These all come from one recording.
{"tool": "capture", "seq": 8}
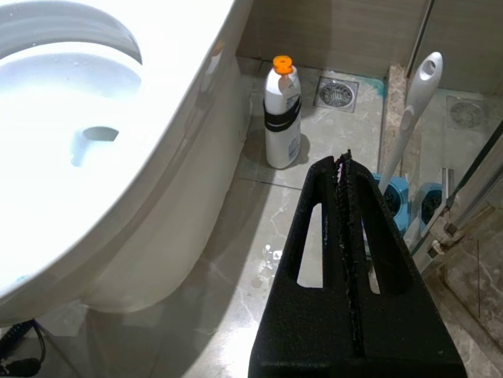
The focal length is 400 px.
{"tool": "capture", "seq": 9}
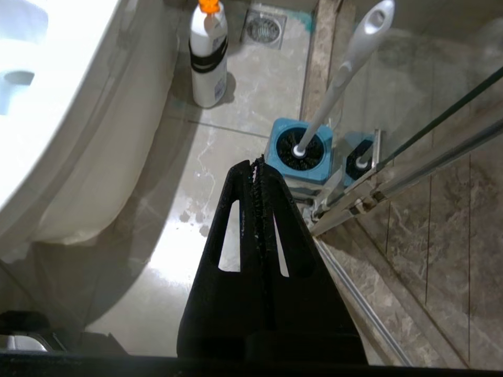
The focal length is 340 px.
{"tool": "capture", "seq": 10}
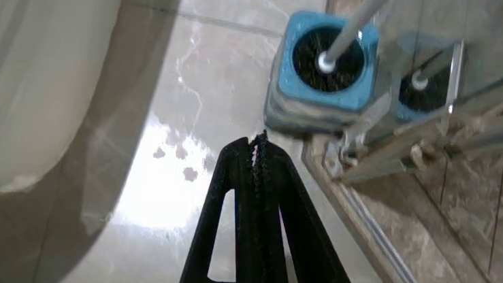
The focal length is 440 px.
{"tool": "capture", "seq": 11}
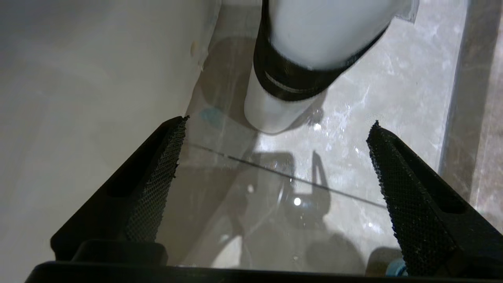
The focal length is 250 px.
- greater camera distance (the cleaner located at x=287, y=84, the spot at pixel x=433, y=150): the spot at pixel x=433, y=150
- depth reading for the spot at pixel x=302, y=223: 25.8cm
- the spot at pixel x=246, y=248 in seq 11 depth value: 25.0cm
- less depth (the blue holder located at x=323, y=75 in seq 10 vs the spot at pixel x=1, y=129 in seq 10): the spot at pixel x=1, y=129 in seq 10
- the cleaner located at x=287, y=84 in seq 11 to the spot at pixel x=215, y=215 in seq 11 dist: 16.7cm
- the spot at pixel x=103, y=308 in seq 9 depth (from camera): 60.8cm
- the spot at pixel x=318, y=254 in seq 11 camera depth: 25.7cm
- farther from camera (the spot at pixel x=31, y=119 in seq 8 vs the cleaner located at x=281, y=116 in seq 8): the cleaner located at x=281, y=116 in seq 8
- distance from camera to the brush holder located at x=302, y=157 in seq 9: 56.5cm
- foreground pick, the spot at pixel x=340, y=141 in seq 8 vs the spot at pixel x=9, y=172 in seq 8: the spot at pixel x=9, y=172 in seq 8
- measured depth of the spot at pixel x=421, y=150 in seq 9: 30.2cm
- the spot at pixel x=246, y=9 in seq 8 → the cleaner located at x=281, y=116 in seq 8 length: 20.2cm
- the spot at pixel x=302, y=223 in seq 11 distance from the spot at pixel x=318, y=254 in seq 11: 3.6cm
